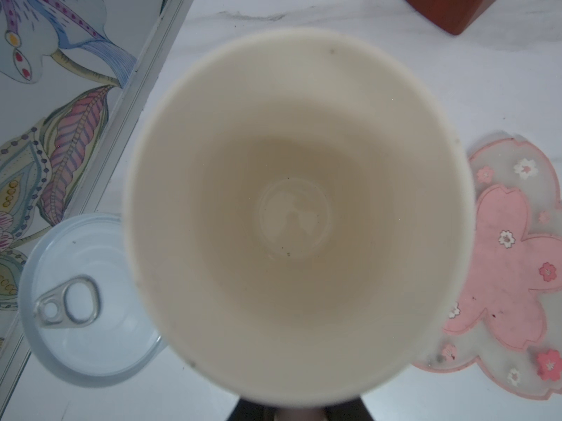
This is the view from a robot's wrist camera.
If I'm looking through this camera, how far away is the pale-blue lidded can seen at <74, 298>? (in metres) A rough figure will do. 0.12
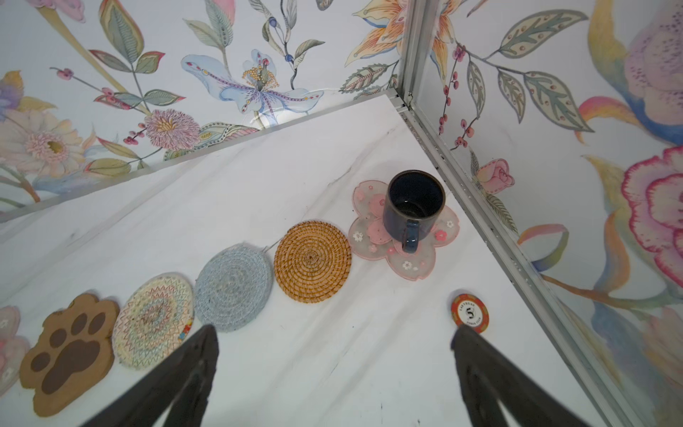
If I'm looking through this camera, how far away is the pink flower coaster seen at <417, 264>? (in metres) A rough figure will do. 0.31
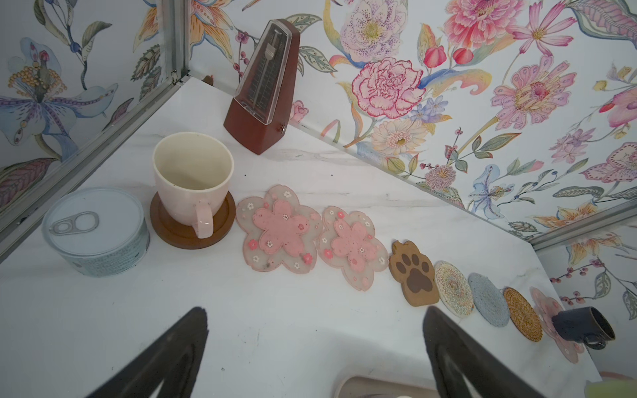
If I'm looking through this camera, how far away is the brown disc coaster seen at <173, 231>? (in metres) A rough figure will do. 0.30
